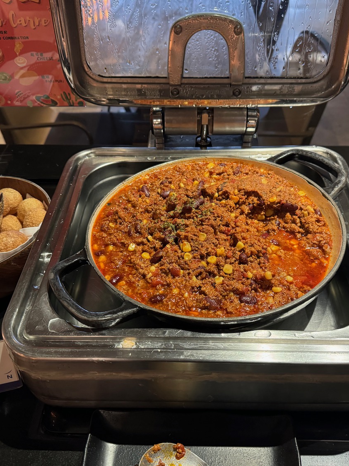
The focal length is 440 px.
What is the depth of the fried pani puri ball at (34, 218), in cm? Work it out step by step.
Opposite edges: (22, 227), (45, 210)
Physical span ≈ 3.9 cm
Span in the image = sqrt((45 - 22)^2 + (227 - 210)^2) = 29 px
Depth = focal length * physical span / span in the image = 440 * 3.9 / 29 = 59.2 cm
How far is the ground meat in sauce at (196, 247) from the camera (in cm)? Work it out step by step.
Opposite edges: (91, 238), (332, 238)
Physical span ≈ 28.3 cm
Span in the image = 332 - 91 = 241 px
Depth = focal length * physical span / span in the image = 440 * 28.3 / 241 = 51.7 cm
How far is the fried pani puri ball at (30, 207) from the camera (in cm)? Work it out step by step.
Opposite edges: (17, 217), (42, 202)
Physical span ≈ 4.1 cm
Span in the image = sqrt((42 - 17)^2 + (217 - 202)^2) = 29 px
Depth = focal length * physical span / span in the image = 440 * 4.1 / 29 = 62.2 cm
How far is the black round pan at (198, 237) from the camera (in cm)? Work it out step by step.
Opposite edges: (49, 270), (345, 246)
Physical span ≈ 30.7 cm
Span in the image = sqrt((345 - 49)^2 + (270 - 246)^2) = 297 px
Depth = focal length * physical span / span in the image = 440 * 30.7 / 297 = 45.5 cm
